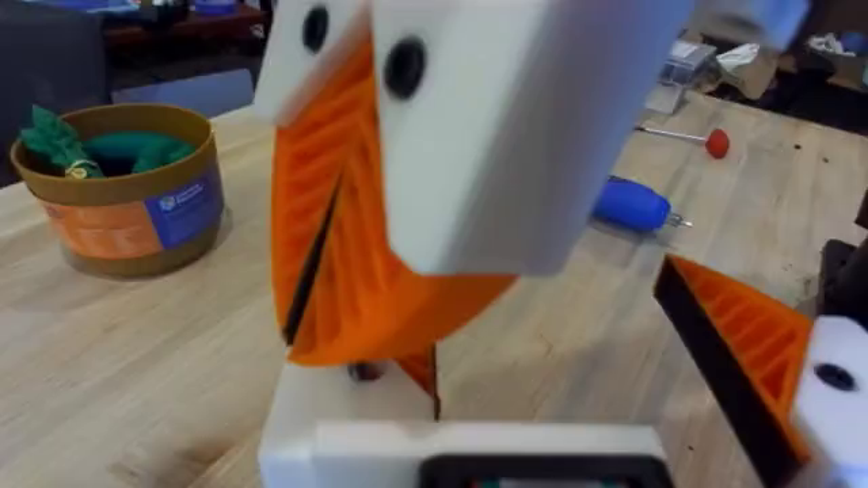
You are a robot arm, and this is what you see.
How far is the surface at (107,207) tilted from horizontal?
86°
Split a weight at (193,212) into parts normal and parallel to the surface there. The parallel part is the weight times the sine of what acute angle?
84°
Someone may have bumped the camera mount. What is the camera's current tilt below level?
37°
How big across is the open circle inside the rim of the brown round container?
0.129 m
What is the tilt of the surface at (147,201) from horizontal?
86°
